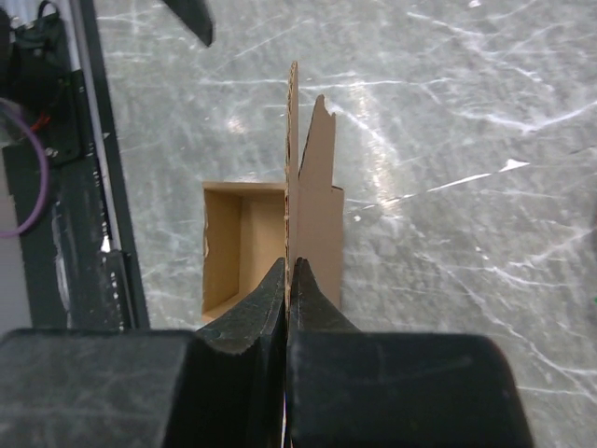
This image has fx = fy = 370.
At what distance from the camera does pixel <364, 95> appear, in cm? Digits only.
39.5
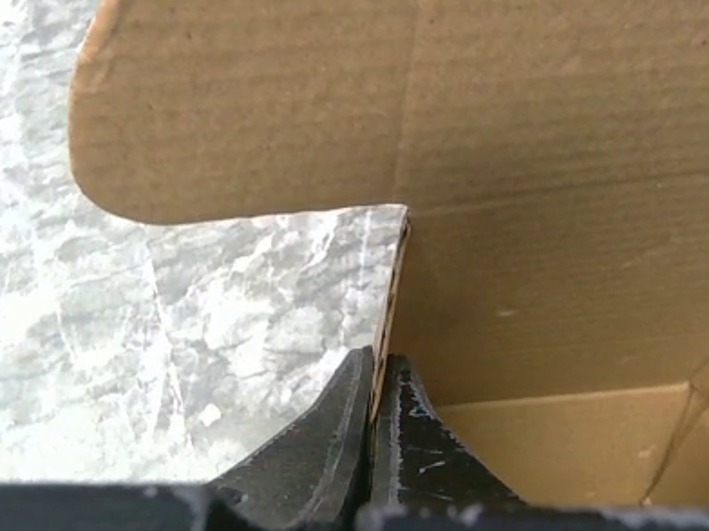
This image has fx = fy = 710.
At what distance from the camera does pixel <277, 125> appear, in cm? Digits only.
9.6
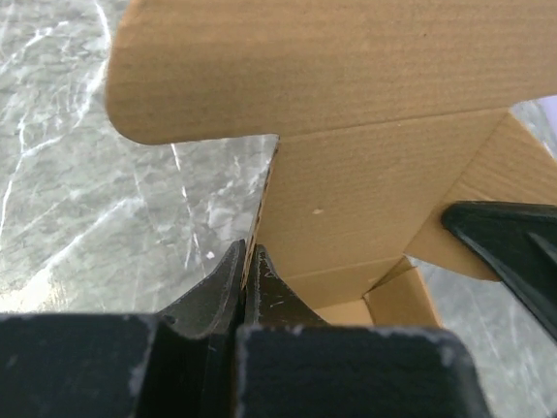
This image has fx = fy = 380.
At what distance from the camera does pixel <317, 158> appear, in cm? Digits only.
12.0
